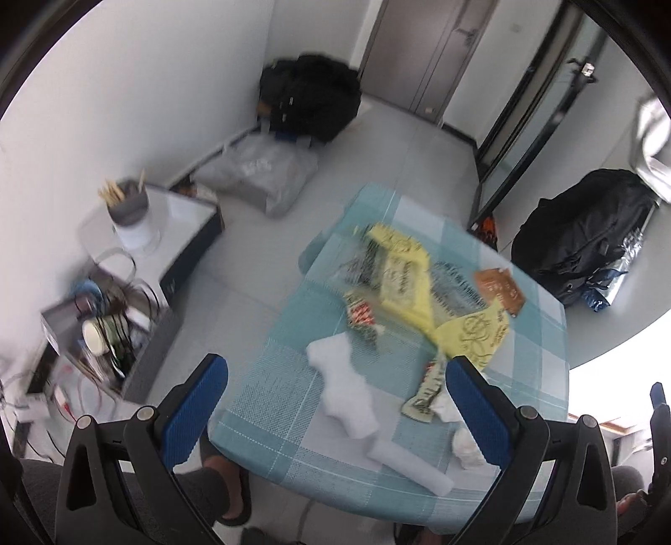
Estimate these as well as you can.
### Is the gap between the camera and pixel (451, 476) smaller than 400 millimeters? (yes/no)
yes

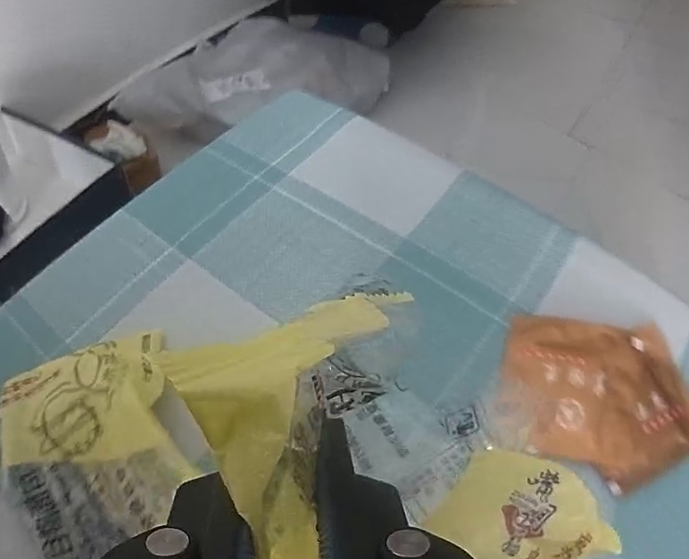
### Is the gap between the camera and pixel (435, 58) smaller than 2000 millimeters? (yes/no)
yes

